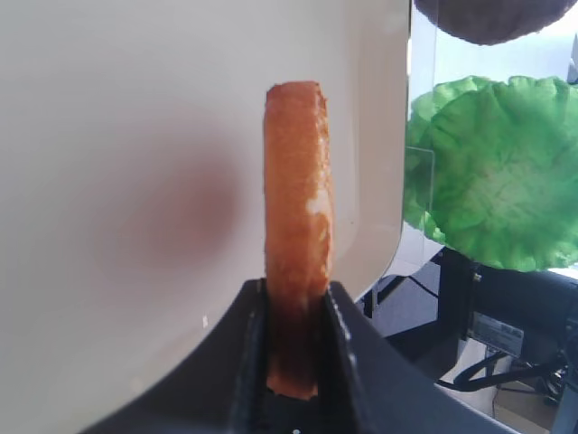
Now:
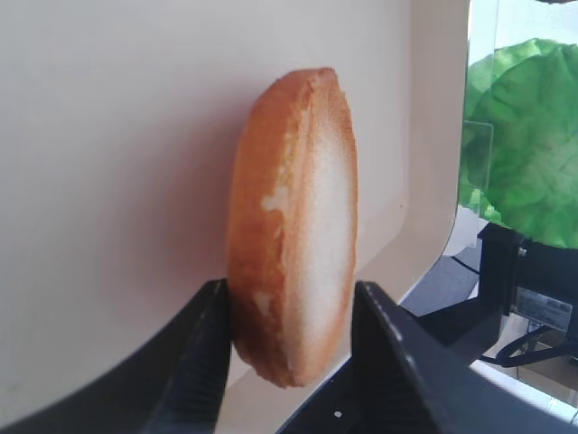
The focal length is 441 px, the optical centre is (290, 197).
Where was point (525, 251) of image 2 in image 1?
[480, 277]
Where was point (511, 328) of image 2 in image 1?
[470, 354]
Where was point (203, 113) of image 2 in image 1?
[158, 121]
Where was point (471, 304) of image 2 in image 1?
[431, 326]
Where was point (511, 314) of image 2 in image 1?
[468, 338]
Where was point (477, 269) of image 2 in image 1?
[436, 293]
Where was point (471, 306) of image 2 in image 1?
[431, 328]
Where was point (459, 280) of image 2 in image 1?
[420, 304]
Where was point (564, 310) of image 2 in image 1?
[517, 336]
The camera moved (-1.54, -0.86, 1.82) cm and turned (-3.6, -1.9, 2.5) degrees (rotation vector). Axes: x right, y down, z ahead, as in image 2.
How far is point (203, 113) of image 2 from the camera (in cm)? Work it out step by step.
Match in image 1: (158, 121)
Lens distortion: small
With the camera's turn undone = (158, 121) rotated by (3.6, 1.9, -2.5) degrees = (168, 99)
Parallax in x = 168 − 203 = -35 px
Pixels from centre = 168 − 290 = -122 px
Depth = (focal length × move right − pixels from centre × move ahead) / parallax = (441 × (-1.54) − (-122) × 1.82) / (-35) = (-679.14 − (-222.04)) / (-35) = -457.1 / (-35) = 13.1 cm
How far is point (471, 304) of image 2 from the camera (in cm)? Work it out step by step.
Match in image 1: (431, 326)
Lens distortion: small
With the camera's turn undone = (431, 326) rotated by (3.6, 1.9, -2.5) degrees = (450, 291)
Parallax in x = 450 − 471 = -21 px
Pixels from centre = 450 − 290 = 160 px
Depth = (focal length × move right − pixels from centre × move ahead) / parallax = (441 × (-1.54) − 160 × 1.82) / (-21) = (-679.14 − 291.2) / (-21) = -970.34 / (-21) = 46.2 cm
